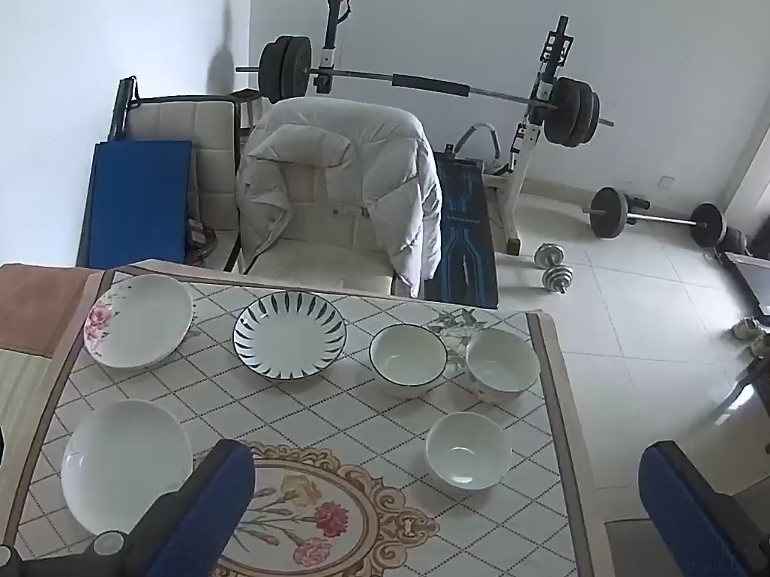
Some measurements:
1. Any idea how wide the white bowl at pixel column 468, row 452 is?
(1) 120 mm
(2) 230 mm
(1) 120 mm
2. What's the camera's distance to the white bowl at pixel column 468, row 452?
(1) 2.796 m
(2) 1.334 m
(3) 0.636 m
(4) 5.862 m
(3) 0.636 m
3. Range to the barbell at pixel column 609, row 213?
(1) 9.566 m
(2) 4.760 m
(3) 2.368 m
(3) 2.368 m
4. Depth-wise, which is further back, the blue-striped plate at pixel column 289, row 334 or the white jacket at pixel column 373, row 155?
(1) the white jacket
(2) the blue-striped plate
(1) the white jacket
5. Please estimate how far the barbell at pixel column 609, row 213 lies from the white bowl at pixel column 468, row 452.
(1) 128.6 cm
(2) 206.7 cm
(2) 206.7 cm
